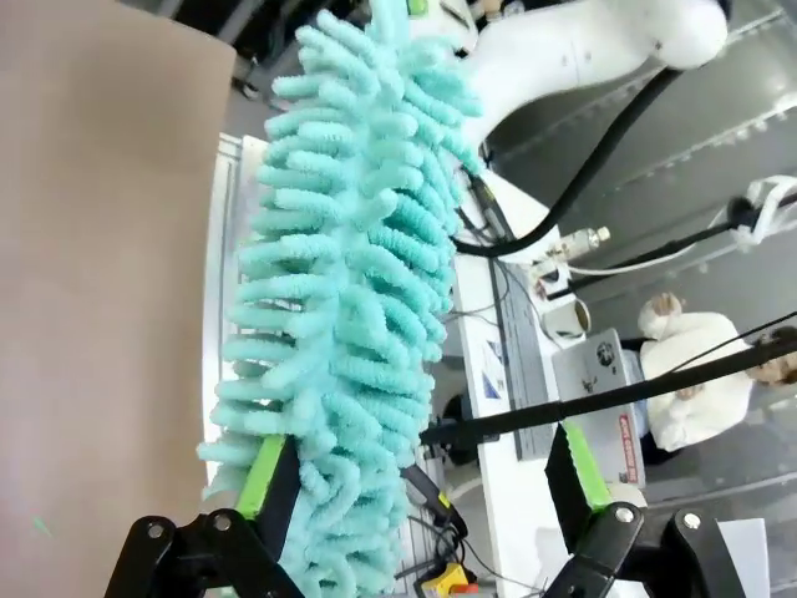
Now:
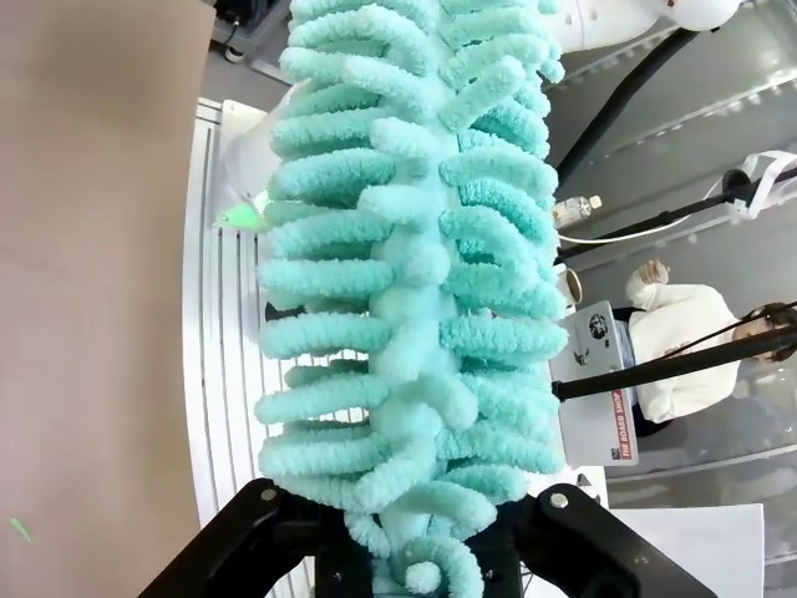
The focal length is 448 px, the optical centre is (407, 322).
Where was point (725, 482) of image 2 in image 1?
[741, 510]
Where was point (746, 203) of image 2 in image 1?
[750, 229]
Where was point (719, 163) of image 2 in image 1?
[730, 192]
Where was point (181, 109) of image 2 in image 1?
[201, 147]
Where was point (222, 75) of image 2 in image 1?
[241, 110]
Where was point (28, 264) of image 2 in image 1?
[59, 283]
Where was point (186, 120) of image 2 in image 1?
[206, 157]
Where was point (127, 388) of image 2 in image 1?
[150, 401]
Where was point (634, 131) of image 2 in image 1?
[643, 163]
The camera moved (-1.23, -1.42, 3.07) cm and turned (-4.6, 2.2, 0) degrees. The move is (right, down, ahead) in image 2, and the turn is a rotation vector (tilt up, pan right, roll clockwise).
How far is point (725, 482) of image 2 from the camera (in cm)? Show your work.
Same point in image 1: (741, 510)
Lens distortion: too large to triangulate
Estimated depth ≈ 195.2 cm
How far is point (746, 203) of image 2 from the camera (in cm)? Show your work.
Same point in image 1: (750, 229)
Lens distortion: too large to triangulate
Estimated depth ≈ 91.3 cm
